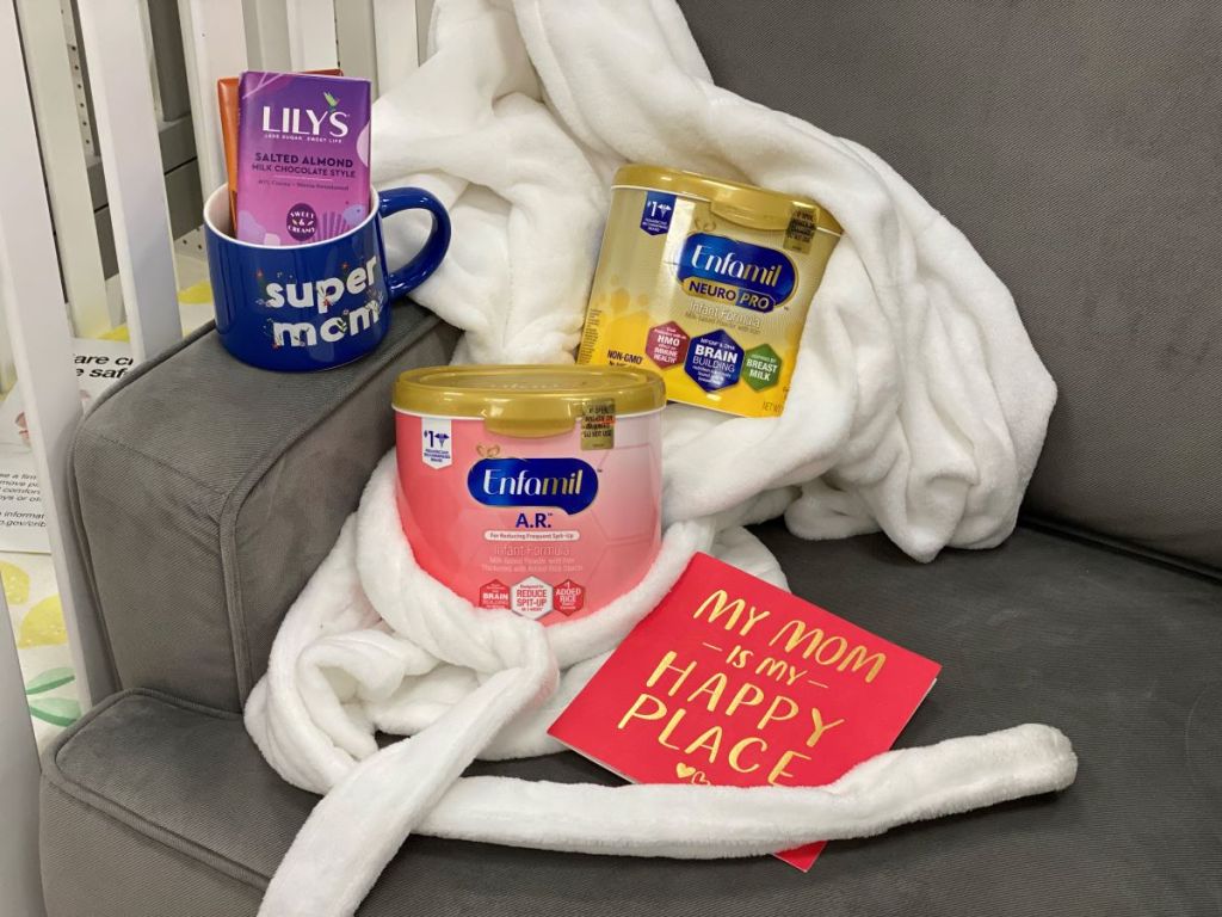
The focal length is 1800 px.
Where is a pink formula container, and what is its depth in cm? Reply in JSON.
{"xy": [531, 482], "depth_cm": 98.2}
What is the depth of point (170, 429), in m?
0.963
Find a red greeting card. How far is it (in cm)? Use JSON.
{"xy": [744, 690], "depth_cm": 98.7}
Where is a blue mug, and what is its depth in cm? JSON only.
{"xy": [314, 287], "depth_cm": 99.5}
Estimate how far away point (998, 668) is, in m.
1.042
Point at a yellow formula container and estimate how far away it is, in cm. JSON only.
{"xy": [707, 285], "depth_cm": 109.3}
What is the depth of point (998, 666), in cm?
104.2
